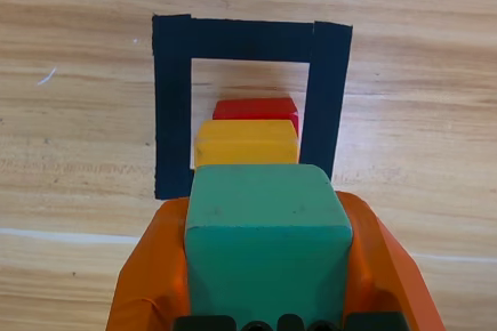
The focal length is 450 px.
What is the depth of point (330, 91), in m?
0.242
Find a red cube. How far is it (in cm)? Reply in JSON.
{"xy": [231, 109], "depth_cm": 22.9}
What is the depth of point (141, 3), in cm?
22.9
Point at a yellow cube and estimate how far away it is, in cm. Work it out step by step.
Location: (226, 142)
Endpoints: (196, 144), (297, 139)
Span in pixels = √((297 − 196)² + (144 − 139)²) = 101 px
Real span ≈ 4.1 cm
Depth = focal length × real span ÷ span in pixels = 450 × 4.1 ÷ 101 = 18.3 cm
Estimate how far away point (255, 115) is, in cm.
21.7
